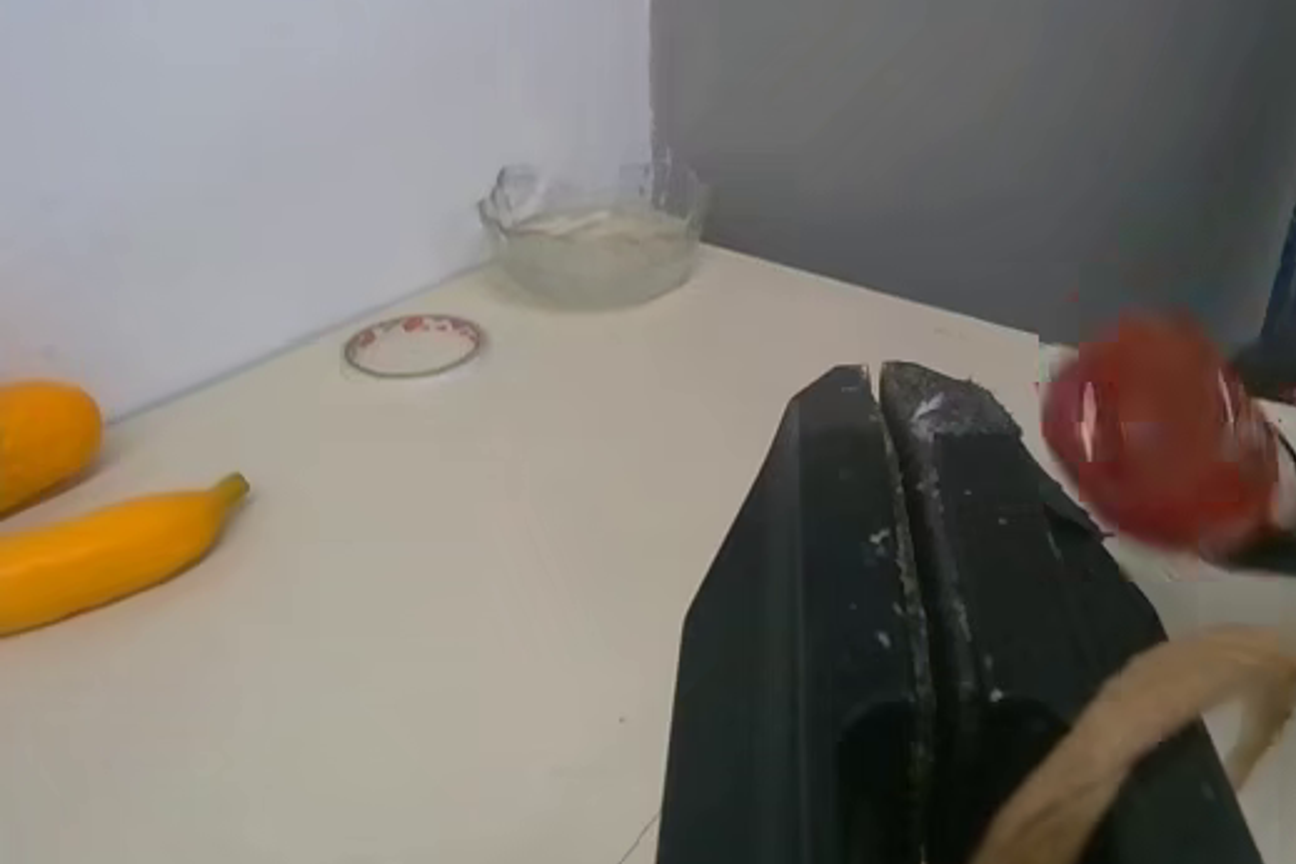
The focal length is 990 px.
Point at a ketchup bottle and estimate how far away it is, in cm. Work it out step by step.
Position in the image: (1157, 428)
Endpoints: (1096, 341), (1236, 551)
Size in pixels = √((1236 − 1096)² + (551 − 341)²) = 252 px
Physical size ≈ 7.4 cm
Distance from the camera = focal length × physical size ÷ size in pixels = 990 × 7.4 ÷ 252 = 29.1 cm
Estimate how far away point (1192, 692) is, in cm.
6.3
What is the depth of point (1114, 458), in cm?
28.8
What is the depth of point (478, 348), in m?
0.630
